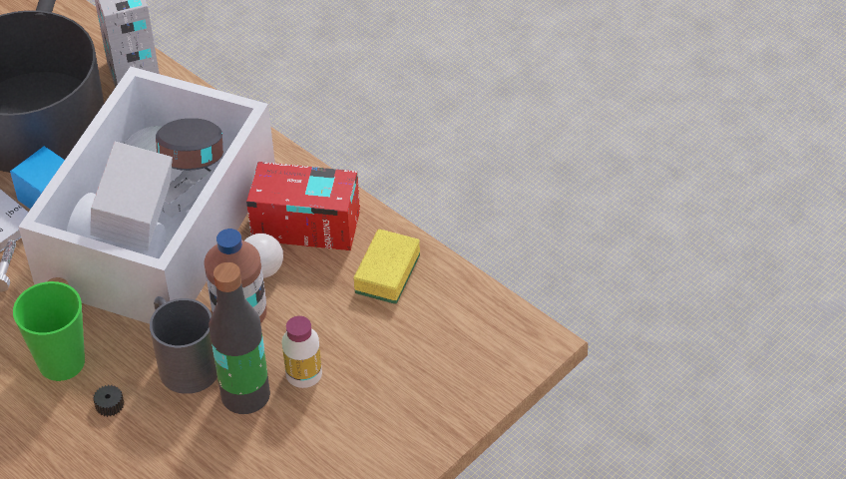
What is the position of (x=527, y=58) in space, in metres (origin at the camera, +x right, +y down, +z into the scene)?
(0.199, -0.346, 3.781)

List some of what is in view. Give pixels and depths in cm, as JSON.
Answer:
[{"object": "box", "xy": [131, 196], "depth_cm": 241.2}]

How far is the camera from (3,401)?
7.891 ft

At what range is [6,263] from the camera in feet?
8.283

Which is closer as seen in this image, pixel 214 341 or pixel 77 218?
pixel 214 341

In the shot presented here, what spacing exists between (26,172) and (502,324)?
0.654 meters

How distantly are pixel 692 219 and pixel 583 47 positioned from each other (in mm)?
475

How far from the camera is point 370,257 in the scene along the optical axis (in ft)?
8.202

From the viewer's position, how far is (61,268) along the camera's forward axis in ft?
8.082

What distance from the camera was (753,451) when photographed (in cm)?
317.7

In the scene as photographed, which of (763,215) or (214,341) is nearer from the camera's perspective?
(214,341)

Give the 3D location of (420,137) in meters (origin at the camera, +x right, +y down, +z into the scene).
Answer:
(-0.005, -0.189, 3.651)

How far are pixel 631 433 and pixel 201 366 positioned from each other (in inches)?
40.90

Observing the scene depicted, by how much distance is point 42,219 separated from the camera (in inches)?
96.66

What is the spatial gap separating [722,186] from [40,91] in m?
1.344

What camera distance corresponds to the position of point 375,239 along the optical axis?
252.0 centimetres

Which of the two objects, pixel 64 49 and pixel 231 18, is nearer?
pixel 64 49

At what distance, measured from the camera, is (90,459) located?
234.6 centimetres
